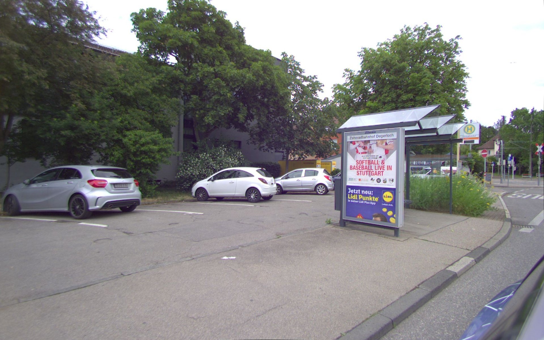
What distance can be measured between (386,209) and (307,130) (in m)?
12.6

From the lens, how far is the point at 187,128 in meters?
21.8

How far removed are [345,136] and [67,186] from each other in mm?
7346

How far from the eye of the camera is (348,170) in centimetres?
668

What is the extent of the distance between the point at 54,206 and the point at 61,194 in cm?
43

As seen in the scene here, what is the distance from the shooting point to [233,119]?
66.4 ft

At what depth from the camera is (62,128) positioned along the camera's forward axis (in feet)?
31.9

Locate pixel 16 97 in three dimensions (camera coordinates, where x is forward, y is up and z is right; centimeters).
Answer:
(905, 216, -811)

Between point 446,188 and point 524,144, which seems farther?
point 524,144

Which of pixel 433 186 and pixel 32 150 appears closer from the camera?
pixel 433 186

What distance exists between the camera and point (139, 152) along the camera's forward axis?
38.8 feet

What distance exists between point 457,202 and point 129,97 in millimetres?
13340

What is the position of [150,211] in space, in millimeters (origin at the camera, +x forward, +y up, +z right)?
(8828, -1352, -3714)

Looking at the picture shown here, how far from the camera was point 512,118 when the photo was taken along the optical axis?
60.6m

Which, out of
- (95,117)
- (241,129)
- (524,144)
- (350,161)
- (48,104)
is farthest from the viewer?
(524,144)

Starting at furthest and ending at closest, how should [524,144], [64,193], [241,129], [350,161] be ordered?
[524,144]
[241,129]
[64,193]
[350,161]

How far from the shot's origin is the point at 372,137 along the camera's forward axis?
6272mm

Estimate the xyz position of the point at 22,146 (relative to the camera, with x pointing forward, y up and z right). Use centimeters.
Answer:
(1148, 79, -1002)

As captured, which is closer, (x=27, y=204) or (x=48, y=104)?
(x=27, y=204)

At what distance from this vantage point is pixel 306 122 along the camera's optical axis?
1938cm

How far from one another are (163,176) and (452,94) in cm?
2997

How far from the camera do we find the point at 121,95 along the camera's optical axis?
1232 cm

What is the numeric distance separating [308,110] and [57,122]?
547 inches
